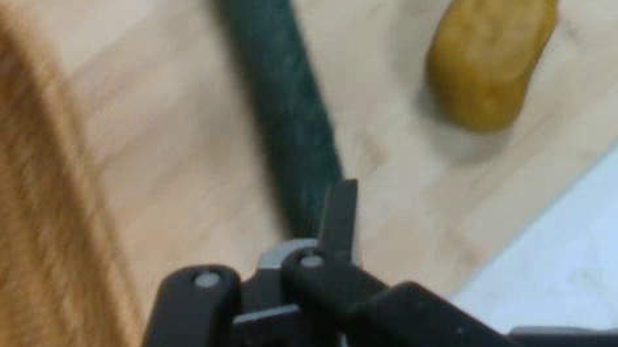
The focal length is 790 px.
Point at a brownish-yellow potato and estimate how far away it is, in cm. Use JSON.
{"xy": [498, 22], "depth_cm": 38.2}
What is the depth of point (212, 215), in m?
0.402
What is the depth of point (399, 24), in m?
0.429
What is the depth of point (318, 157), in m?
0.385
